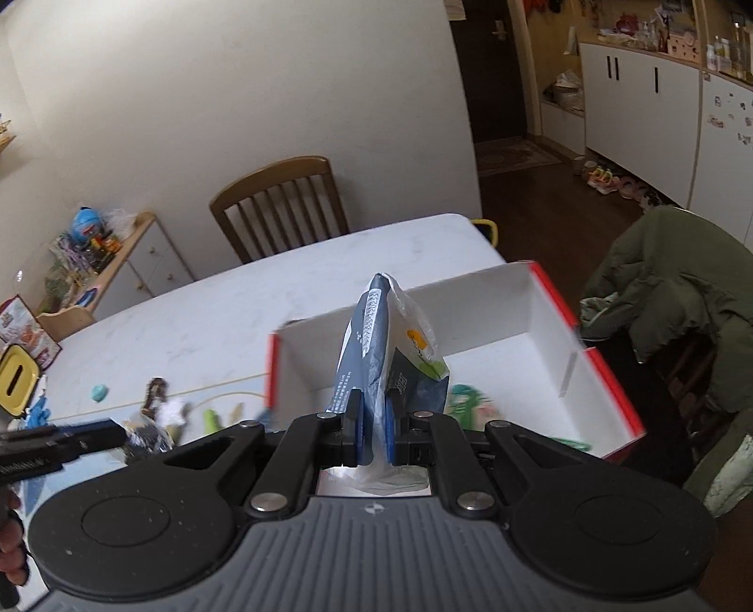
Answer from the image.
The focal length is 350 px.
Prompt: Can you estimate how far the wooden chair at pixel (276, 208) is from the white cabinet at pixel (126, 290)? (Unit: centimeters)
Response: That's roughly 60.9 centimeters.

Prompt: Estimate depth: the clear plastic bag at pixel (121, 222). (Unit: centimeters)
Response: It's roughly 107.1 centimeters from the lens.

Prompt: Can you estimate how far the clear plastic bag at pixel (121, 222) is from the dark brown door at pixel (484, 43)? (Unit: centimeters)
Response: Close to 274.5 centimeters.

